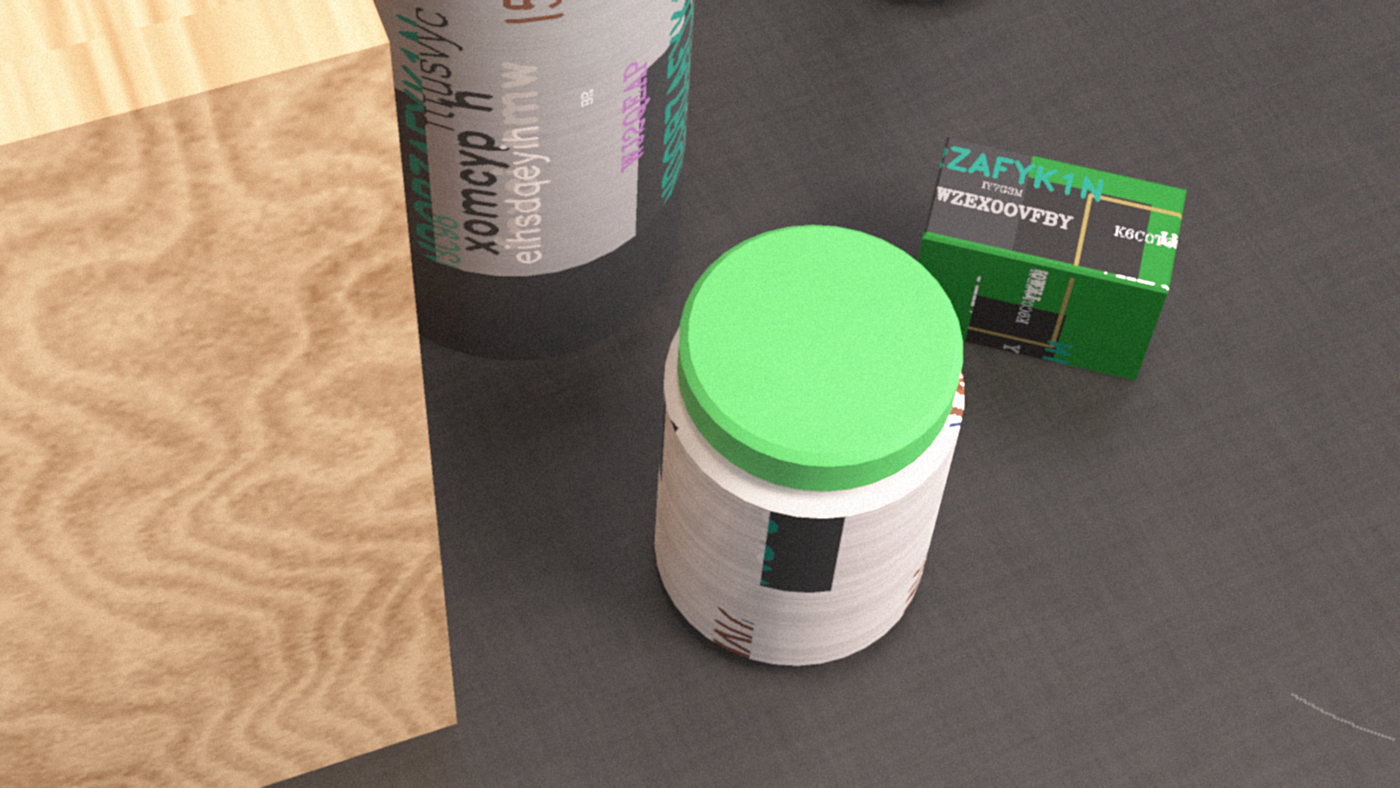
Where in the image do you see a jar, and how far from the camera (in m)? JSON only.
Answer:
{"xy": [805, 442], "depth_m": 0.535}

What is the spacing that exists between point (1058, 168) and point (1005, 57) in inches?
3.26

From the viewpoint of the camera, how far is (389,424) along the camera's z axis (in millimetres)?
482

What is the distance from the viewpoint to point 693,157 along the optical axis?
0.698m

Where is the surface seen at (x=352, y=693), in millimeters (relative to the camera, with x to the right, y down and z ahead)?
(-79, 68, 574)

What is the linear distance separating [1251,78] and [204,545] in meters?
0.361

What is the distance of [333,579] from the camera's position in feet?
1.723

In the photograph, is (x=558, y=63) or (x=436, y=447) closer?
(x=558, y=63)

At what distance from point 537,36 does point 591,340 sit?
0.131 meters

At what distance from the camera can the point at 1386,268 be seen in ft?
2.260

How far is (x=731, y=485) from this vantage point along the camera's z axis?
0.551 metres

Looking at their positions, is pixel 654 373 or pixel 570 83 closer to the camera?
pixel 570 83

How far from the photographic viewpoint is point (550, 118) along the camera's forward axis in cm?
57.5

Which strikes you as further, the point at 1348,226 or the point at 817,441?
the point at 1348,226

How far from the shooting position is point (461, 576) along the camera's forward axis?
62.9 centimetres

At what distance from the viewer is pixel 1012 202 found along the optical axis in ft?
2.105

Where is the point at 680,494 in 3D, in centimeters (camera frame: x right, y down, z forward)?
(-0.4, 2.3, 57.5)

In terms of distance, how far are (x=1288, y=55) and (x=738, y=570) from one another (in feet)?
0.845
